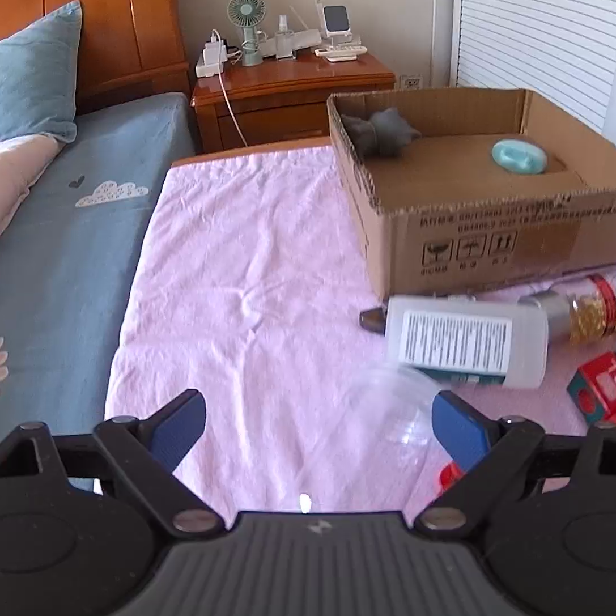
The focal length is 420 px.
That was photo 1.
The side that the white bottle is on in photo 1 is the right.
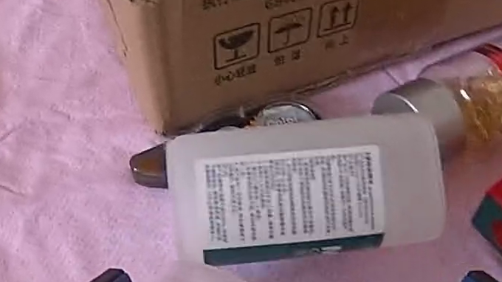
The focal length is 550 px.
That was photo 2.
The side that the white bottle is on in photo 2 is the right.
